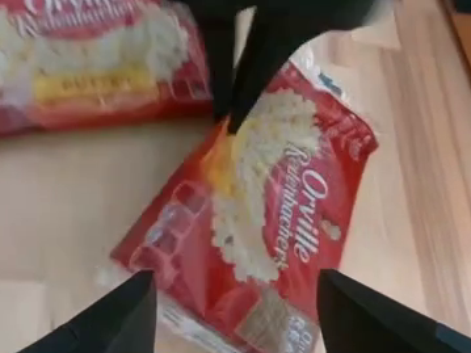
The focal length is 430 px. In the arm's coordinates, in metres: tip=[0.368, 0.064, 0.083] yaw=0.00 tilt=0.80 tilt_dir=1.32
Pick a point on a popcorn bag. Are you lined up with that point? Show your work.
Popcorn bag: at (238, 234)
Where the gripper would land if it went straight down: (177, 328)
Gap right in the picture ≈ 0.023 m
Gap up in the picture ≈ 0.040 m
Picture right, in the arm's axes = (cos(yaw), sin(yaw)) = (cos(0.00), sin(0.00)) = (1.000, 0.000)
Picture up, in the arm's axes = (-sin(yaw), cos(yaw)) = (0.000, 1.000)
Move = gap right · picture right + gap up · picture up = 0.023 · (1.000, 0.000) + 0.040 · (0.000, 1.000) = (0.023, 0.040) m
Goal = tip + move = (0.368, 0.064) + (0.023, 0.040) = (0.391, 0.104) m
Length of the move = √(0.023² + 0.040²) = 0.046 m
Lined up (within 0.02 m)? 0.046 ≥ 0.02, so no
